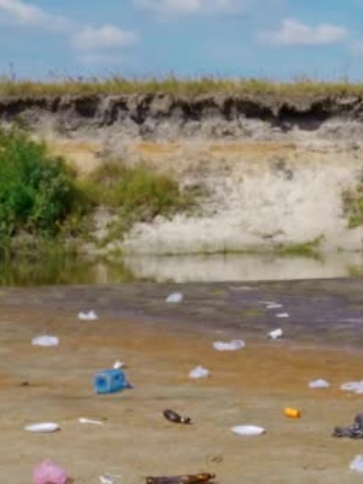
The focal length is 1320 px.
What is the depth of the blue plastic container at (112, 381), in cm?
1185.9
